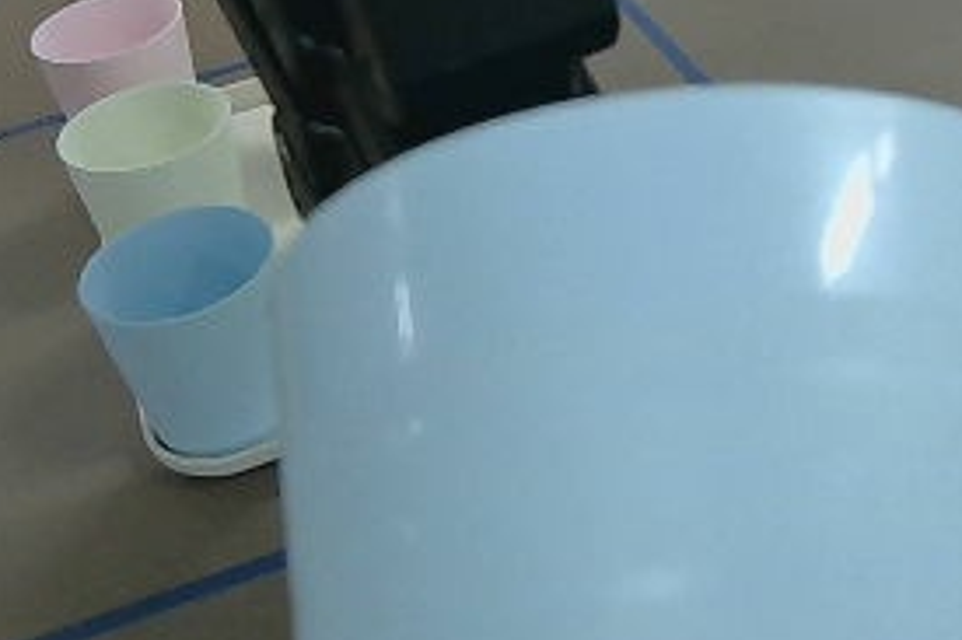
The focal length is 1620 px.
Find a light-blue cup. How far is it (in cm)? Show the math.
Position in the image: (169, 292)
Edges: (173, 212), (179, 467)
Apparent size = √((179 - 173)² + (467 - 212)²) = 255 px
Real size ≈ 10.3 cm
Distance = focal length × real size / apparent size = 1620 × 10.3 / 255 = 65.4 cm
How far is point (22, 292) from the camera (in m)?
0.785
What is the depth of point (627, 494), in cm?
12.8
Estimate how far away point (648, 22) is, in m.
0.926
